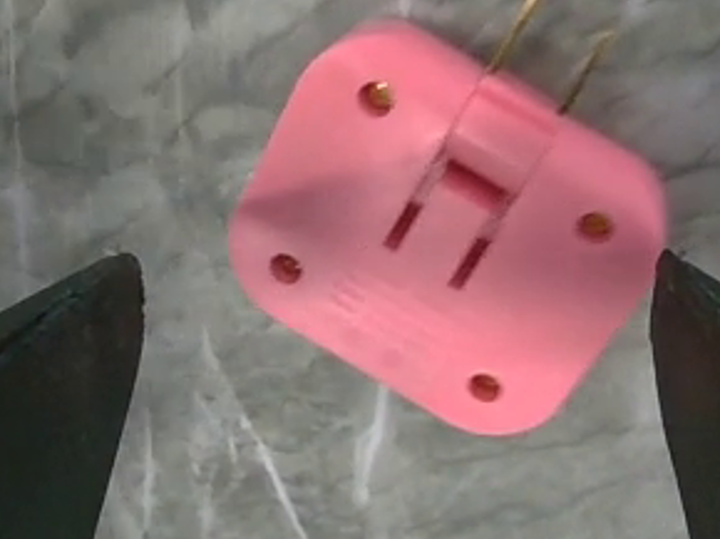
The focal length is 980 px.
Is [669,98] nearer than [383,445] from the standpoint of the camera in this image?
Yes

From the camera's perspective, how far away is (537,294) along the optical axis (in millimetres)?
159

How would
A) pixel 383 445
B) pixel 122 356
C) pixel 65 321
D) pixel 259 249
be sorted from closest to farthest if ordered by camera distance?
pixel 65 321
pixel 122 356
pixel 259 249
pixel 383 445

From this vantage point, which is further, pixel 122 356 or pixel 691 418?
pixel 122 356

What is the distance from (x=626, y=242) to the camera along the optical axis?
0.15 meters

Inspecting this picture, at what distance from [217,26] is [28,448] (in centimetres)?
8.6

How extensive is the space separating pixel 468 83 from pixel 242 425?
97 millimetres

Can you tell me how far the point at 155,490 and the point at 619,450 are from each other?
0.10 m

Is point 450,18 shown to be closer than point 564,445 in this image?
Yes

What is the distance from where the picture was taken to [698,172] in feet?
0.52

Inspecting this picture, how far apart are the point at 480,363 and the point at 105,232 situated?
8.2cm

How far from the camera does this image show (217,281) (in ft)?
0.65

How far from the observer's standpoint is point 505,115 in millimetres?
148

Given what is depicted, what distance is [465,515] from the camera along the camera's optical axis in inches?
8.06

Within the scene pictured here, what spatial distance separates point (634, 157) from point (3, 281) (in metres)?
0.14

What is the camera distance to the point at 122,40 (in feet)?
0.59

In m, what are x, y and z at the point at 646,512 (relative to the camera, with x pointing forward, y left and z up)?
(0.191, -0.056, -0.047)

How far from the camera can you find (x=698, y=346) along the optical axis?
12.1 cm

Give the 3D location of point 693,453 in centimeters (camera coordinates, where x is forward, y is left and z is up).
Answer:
(12.5, -4.3, -2.3)

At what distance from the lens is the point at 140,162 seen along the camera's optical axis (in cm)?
19.0

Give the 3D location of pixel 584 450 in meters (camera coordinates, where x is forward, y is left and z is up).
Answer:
(0.189, -0.043, -0.034)

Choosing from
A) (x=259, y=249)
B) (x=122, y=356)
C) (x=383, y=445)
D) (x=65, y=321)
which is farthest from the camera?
(x=383, y=445)

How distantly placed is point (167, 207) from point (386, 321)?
0.170 feet
